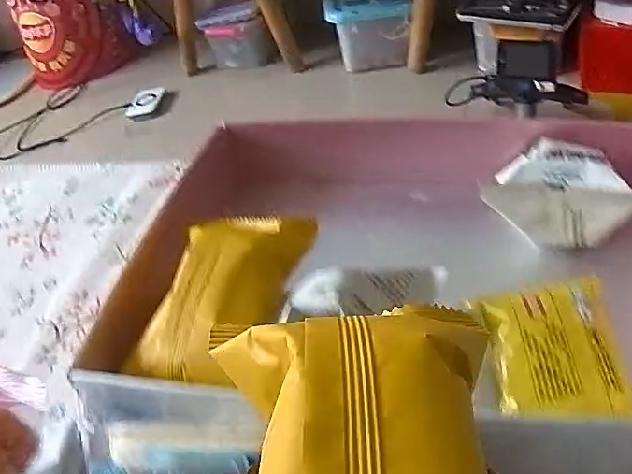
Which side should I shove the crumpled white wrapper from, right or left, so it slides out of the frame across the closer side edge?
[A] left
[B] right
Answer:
A
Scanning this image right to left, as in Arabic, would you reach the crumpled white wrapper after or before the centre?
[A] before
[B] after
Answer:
A
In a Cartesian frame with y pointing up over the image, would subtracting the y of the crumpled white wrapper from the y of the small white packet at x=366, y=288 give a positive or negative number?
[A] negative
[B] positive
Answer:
A
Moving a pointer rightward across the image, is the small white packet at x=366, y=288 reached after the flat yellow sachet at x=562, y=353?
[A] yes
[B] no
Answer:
B
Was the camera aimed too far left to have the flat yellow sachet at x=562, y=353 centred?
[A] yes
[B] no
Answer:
A
